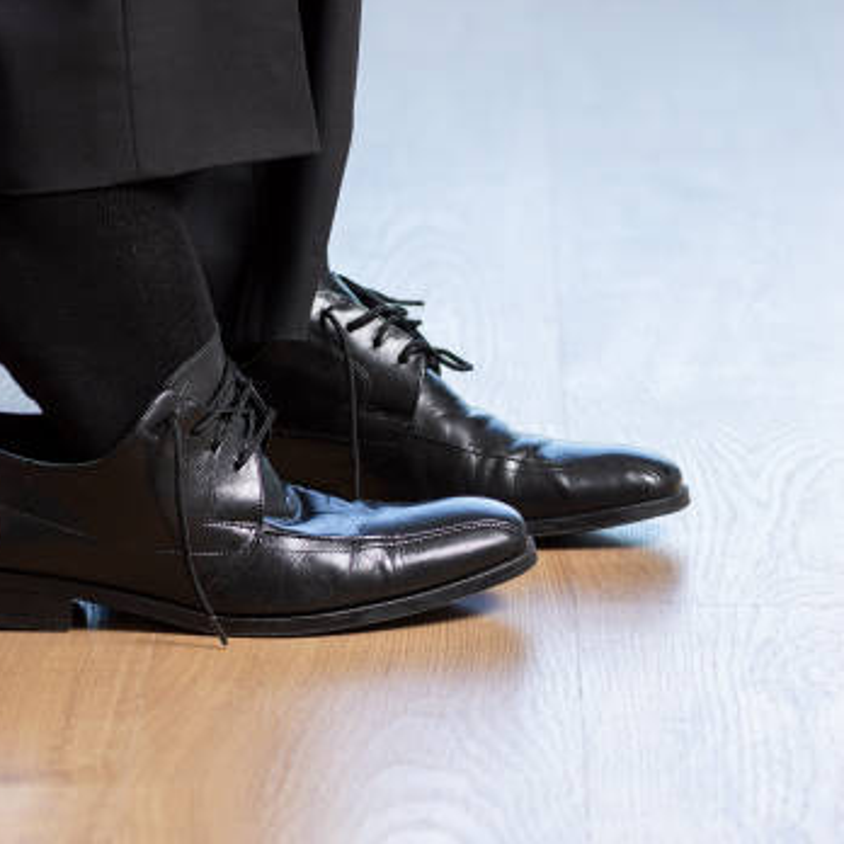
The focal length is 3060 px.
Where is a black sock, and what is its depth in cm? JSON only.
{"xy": [69, 294], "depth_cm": 141.7}
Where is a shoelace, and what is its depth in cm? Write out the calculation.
Pixel: (219, 423)
Edge pixels: (221, 643), (236, 372)
Apparent size = sqrt((236 - 221)^2 + (643 - 372)^2) = 271 px
True size: about 12.9 cm
Distance = focal length * true size / apparent size = 3060 * 12.9 / 271 = 145.7 cm
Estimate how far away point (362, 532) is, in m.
1.45
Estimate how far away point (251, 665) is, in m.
1.42
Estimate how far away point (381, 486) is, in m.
1.56
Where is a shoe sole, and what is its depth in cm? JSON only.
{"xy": [64, 595], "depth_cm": 143.6}
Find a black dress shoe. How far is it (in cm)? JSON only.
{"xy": [187, 529], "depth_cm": 142.3}
